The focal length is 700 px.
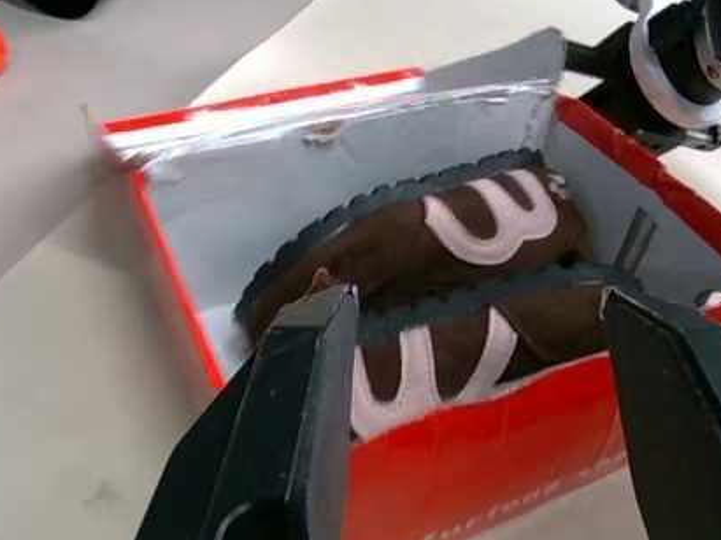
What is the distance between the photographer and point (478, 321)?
9.11 inches

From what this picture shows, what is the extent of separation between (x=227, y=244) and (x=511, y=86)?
14.1 cm

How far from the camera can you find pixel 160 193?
27.5 cm

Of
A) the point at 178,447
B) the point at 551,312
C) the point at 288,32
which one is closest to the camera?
the point at 178,447

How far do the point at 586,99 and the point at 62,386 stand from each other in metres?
0.27

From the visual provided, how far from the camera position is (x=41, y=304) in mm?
303

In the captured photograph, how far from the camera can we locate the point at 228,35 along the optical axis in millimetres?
510

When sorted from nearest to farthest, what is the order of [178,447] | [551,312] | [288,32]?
1. [178,447]
2. [551,312]
3. [288,32]

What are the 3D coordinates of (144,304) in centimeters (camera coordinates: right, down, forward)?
(-9.1, 1.4, 30.3)

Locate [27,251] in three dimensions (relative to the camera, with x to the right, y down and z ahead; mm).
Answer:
(-153, -9, 331)

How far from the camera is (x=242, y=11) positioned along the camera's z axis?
0.55 m

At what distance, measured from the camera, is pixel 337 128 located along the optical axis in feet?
0.94

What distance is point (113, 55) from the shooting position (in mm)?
477

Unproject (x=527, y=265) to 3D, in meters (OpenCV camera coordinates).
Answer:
(0.064, -0.002, 0.262)

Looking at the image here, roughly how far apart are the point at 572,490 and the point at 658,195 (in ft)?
0.39

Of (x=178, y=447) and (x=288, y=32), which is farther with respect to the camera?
(x=288, y=32)

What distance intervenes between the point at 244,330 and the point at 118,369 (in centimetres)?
5.1

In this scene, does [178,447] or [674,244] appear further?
[674,244]

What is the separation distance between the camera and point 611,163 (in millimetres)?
285

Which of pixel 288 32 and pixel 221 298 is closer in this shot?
pixel 221 298

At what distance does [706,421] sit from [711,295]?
0.21 metres

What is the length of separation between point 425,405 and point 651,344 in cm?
14.6

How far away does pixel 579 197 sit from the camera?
0.30 meters
